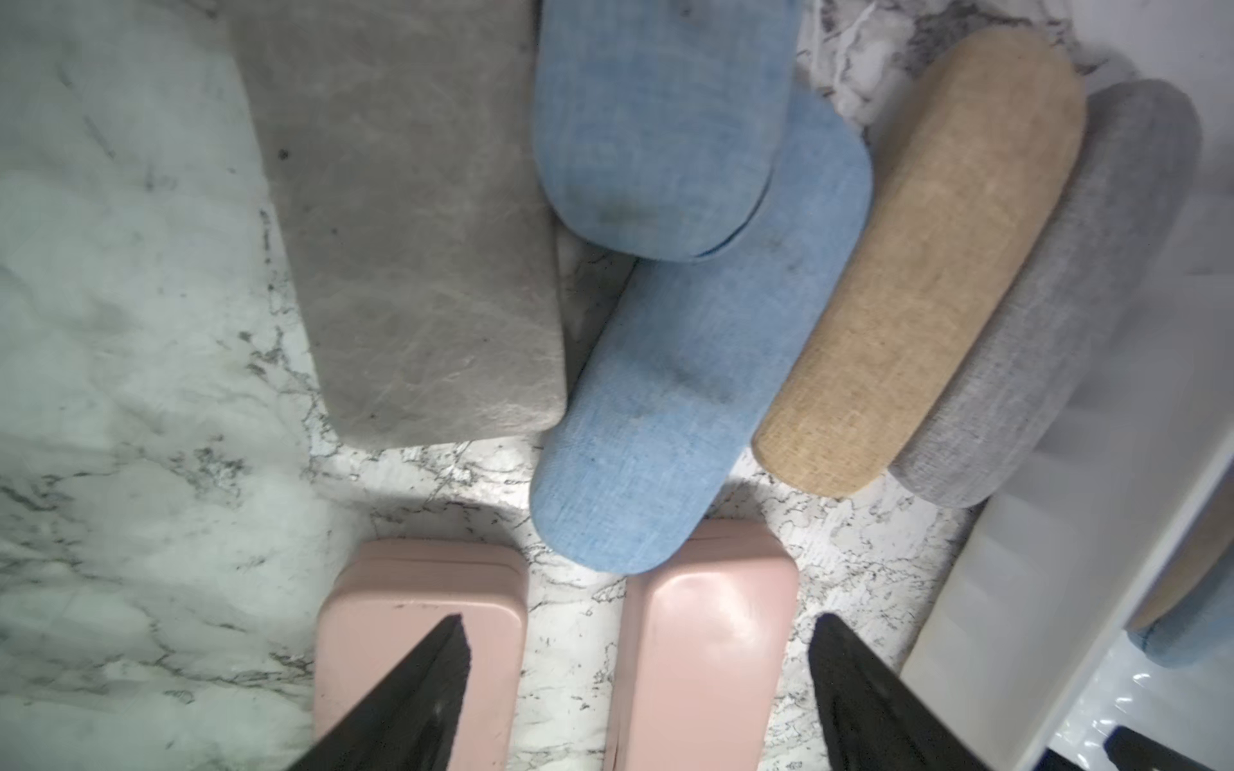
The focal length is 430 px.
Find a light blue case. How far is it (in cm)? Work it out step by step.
Position in the image: (709, 327)
Edges: (626, 288), (785, 377)
Apparent size = √((785 - 626)² + (377 - 288)²) = 182 px
Actual size ≈ 5.7 cm
Distance from the camera = focal length × actual size / apparent size = 430 × 5.7 / 182 = 13.5 cm
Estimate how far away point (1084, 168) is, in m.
0.147
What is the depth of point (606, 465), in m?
0.135
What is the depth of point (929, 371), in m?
0.151
